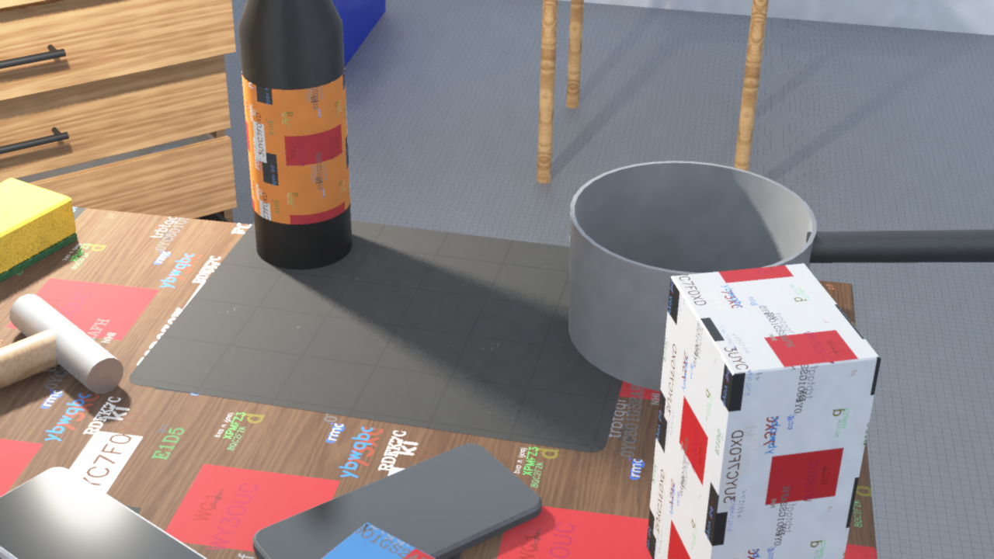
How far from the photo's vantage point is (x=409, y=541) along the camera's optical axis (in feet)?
2.61

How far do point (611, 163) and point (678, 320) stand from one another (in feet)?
6.97

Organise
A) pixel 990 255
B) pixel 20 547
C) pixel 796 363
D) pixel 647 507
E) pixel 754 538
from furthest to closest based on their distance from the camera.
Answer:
pixel 990 255
pixel 647 507
pixel 20 547
pixel 754 538
pixel 796 363

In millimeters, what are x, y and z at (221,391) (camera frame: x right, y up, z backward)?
(-186, -76, -934)

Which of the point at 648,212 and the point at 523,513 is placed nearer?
the point at 523,513

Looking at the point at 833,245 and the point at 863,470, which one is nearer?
the point at 863,470

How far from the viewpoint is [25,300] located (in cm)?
98.1

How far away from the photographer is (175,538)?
2.611 feet

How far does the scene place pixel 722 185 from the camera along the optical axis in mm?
1034

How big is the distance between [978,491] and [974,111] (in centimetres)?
138.4

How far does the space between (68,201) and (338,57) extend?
25.5 cm

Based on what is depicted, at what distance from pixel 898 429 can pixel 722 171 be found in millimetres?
1142

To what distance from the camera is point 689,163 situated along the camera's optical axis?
1032 millimetres

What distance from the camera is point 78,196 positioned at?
2.11m

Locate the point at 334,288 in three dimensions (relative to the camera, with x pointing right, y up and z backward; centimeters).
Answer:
(-12.4, -0.7, -105.3)

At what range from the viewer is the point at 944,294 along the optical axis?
7.818ft

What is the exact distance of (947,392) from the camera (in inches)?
83.83
